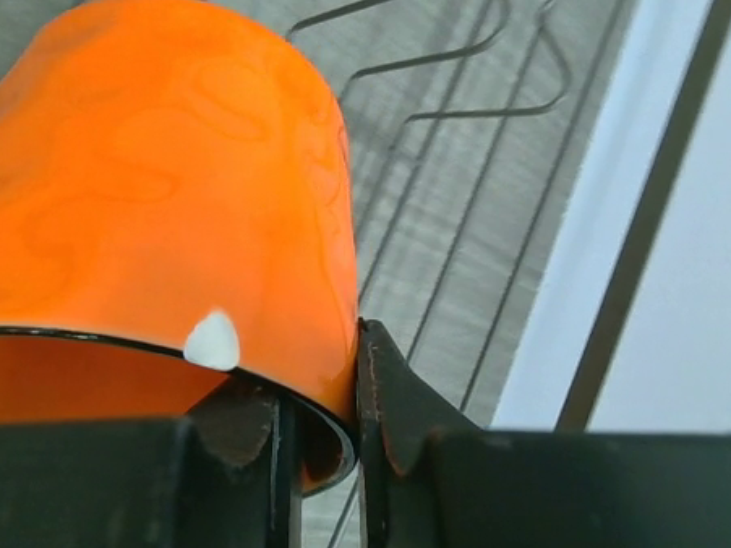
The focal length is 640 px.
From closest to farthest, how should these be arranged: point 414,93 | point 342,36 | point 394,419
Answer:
point 394,419 → point 342,36 → point 414,93

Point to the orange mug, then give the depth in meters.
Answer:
(133, 208), 0.095 meters

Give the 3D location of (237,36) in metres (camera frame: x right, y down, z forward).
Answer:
(-0.026, -0.049, 0.127)

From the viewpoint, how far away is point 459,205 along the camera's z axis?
0.308 metres

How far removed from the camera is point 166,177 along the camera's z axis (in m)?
0.100

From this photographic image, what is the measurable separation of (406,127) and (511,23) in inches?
3.37

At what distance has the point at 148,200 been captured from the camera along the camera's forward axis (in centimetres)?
9.6

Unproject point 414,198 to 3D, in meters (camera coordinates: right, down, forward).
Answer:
(0.022, -0.034, 0.289)

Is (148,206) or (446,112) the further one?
(446,112)

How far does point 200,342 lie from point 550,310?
30.6 cm

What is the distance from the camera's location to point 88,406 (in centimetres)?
14.0

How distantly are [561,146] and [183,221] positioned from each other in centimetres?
29.2

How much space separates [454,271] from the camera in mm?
313

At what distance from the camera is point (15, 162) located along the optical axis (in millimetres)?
98

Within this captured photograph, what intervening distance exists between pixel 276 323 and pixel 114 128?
0.138 feet

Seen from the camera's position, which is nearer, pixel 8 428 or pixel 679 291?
pixel 8 428

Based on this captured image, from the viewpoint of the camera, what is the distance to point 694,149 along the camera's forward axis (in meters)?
0.370

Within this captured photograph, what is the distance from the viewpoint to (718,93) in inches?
14.63
